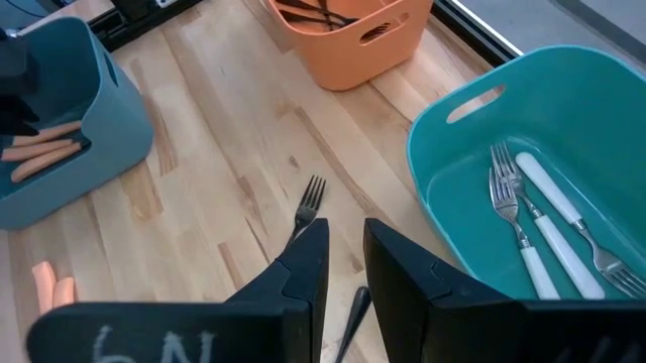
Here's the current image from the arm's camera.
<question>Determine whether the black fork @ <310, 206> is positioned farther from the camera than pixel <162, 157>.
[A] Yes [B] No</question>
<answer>[B]</answer>
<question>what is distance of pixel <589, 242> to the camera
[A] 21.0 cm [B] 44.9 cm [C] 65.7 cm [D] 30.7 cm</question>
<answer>[D]</answer>
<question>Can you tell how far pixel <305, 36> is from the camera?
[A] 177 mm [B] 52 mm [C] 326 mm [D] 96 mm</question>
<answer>[C]</answer>
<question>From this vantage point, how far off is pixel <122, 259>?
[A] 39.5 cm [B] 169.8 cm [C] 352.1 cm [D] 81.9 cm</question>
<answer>[A]</answer>
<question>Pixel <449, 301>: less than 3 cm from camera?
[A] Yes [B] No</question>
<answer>[B]</answer>
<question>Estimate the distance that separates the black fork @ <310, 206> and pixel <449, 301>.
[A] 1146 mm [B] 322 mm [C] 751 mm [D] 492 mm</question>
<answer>[B]</answer>
